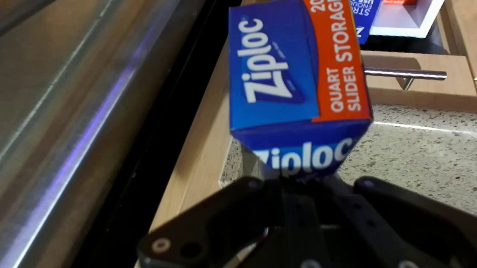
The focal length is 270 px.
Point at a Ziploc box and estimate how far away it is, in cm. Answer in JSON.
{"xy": [302, 114], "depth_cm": 9.4}
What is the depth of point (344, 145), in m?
0.10
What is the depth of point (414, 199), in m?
0.11
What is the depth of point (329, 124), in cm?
9.3
